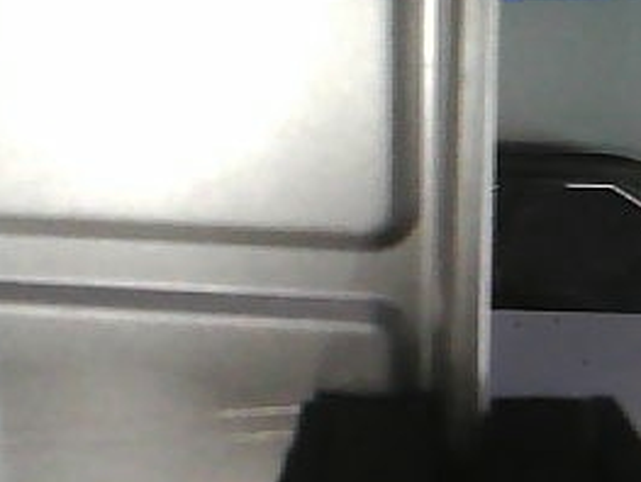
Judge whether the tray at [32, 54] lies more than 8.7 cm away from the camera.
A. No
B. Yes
B
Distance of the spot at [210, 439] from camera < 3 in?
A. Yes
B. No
B
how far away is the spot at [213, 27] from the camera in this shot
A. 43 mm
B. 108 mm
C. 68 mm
B
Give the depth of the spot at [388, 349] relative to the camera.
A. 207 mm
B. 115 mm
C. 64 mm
B
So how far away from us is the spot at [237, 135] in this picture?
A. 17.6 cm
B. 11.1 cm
B
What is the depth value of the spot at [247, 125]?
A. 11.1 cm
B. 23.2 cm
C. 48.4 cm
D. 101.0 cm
A
